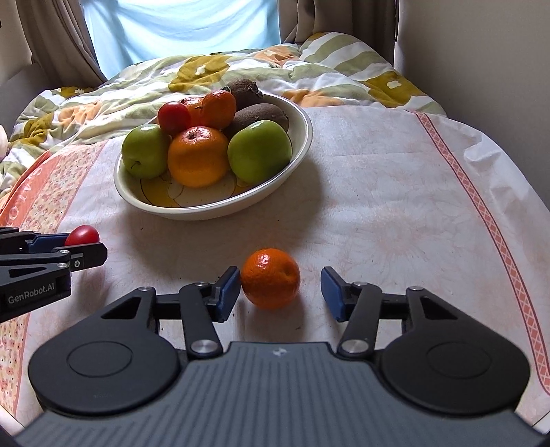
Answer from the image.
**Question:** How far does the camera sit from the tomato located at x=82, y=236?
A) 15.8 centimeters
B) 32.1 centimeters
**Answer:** A)

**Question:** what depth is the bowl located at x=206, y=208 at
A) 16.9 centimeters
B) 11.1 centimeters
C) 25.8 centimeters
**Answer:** A)

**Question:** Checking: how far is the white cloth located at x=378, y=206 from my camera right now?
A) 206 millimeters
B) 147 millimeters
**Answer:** A)

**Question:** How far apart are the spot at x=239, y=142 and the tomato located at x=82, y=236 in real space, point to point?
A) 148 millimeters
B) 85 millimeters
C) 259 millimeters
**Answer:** A)

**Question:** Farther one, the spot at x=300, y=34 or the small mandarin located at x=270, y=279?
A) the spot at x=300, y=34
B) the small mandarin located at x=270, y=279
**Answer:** A)

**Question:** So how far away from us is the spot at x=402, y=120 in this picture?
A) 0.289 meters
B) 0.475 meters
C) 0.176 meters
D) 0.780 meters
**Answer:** A)

